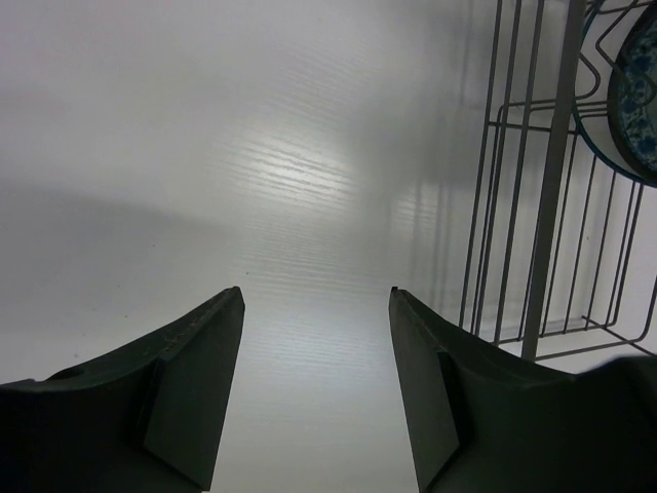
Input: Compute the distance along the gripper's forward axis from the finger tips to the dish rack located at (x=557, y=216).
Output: 189 mm.
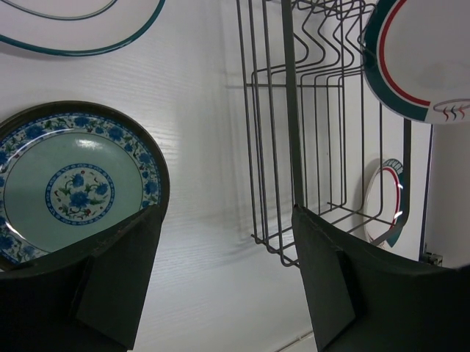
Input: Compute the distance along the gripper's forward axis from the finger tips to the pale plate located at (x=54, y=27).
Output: 154 mm.
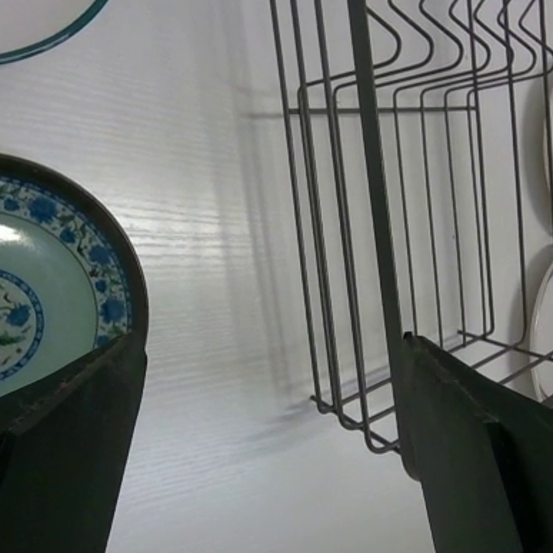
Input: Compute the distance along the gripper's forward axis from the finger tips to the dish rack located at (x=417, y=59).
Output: 331 mm.
